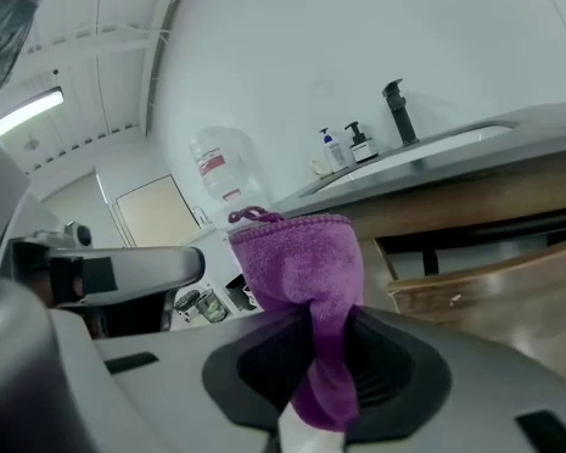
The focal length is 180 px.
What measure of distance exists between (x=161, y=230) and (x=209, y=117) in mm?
2121

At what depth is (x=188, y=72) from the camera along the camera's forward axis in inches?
46.55

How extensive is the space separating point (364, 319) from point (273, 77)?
950 millimetres

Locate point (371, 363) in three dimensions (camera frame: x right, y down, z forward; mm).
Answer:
(40, 70, 74)

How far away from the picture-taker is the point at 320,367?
100 millimetres

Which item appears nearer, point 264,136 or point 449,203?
point 449,203

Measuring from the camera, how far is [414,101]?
390mm

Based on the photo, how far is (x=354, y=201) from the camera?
19.1 centimetres

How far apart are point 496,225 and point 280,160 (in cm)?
91.3

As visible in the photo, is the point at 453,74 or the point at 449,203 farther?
the point at 453,74

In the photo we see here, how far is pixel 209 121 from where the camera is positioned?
1235 mm

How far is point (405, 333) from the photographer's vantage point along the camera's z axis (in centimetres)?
6.1

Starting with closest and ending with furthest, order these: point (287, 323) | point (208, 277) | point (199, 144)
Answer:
point (287, 323) → point (199, 144) → point (208, 277)

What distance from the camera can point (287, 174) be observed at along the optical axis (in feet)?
3.060

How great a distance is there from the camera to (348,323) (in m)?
0.091

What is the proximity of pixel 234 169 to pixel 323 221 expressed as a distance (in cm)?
110.3

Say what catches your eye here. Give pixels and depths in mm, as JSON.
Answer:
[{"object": "cloth", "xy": [301, 268], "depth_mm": 97}]

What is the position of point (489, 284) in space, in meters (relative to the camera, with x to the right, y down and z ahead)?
(0.187, 0.060, 0.101)
